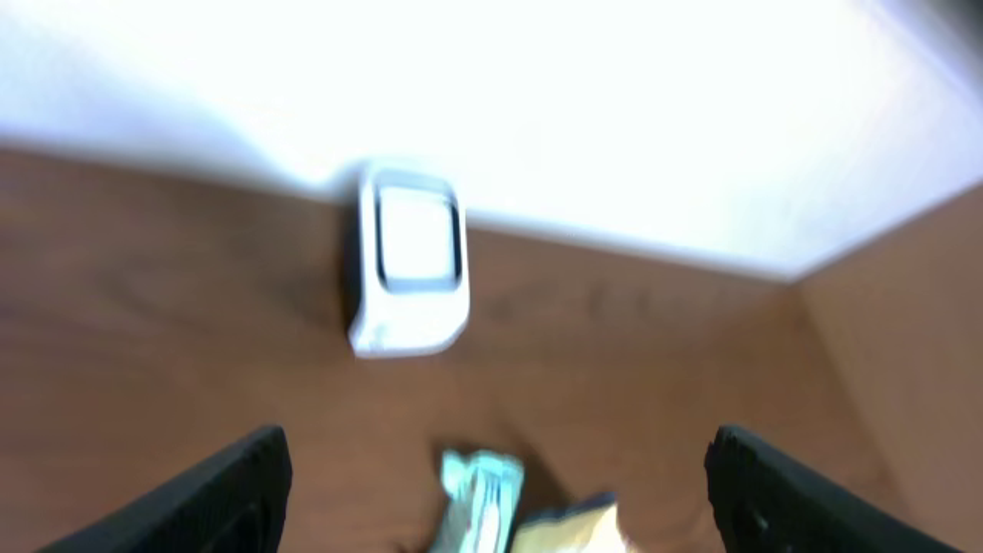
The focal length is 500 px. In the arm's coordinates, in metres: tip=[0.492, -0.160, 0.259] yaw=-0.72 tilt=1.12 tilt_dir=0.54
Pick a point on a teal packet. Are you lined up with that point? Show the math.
Teal packet: pixel (481, 500)
Spot straight below the gripper: (241, 543)
Offset right in the picture: about 0.138 m
Offset up in the picture: about 0.032 m
Picture right, in the arm's axes = (cos(yaw), sin(yaw)) = (cos(-0.72), sin(-0.72)) = (0.752, -0.659)
Picture up, in the arm's axes = (-sin(yaw), cos(yaw)) = (0.659, 0.752)
Move = offset right * picture right + offset up * picture up = 0.138 * (0.752, -0.659) + 0.032 * (0.659, 0.752) = (0.125, -0.067) m
Target = tip + move = (0.492, -0.160) + (0.125, -0.067) = (0.617, -0.227) m
Distance to move = sqrt(0.125^2 + (-0.067)^2) = 0.142 m
Lined up (within 0.02 m)? 0.142 >= 0.02, so no
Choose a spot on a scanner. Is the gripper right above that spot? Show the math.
Scanner: pixel (409, 258)
Spot straight below the gripper: (241, 543)
Offset right in the picture: about 0.051 m
Offset up in the picture: about 0.175 m
Picture right, in the arm's axes = (cos(yaw), sin(yaw)) = (cos(-0.72), sin(-0.72)) = (0.752, -0.659)
Picture up, in the arm's axes = (-sin(yaw), cos(yaw)) = (0.659, 0.752)
Move = offset right * picture right + offset up * picture up = 0.051 * (0.752, -0.659) + 0.175 * (0.659, 0.752) = (0.154, 0.098) m
Target = tip + move = (0.492, -0.160) + (0.154, 0.098) = (0.646, -0.062) m
Distance to move = sqrt(0.154^2 + 0.098^2) = 0.183 m
Lined up (within 0.02 m)? 0.183 >= 0.02, so no
